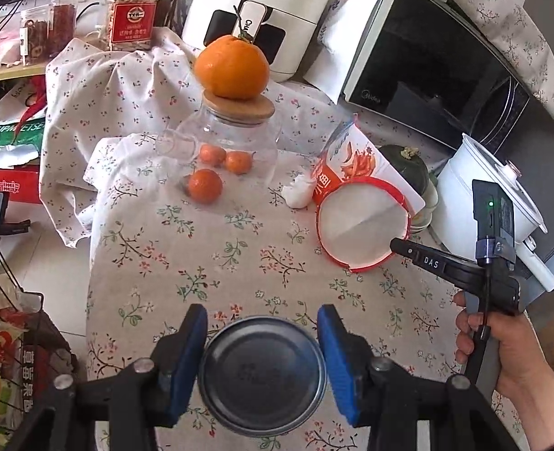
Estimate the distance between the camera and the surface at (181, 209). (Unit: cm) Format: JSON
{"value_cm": 31.0}
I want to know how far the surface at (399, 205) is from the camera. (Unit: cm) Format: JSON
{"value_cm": 30.1}
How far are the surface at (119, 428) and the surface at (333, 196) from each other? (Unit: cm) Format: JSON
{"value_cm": 31.4}
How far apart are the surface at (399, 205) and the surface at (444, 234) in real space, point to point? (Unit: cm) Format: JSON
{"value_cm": 20.9}
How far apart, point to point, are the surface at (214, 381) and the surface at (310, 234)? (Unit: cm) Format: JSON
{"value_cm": 27.4}
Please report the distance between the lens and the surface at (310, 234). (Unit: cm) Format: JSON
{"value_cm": 35.6}
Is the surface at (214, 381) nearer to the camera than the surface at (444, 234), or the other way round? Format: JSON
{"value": "surface at (214, 381)"}
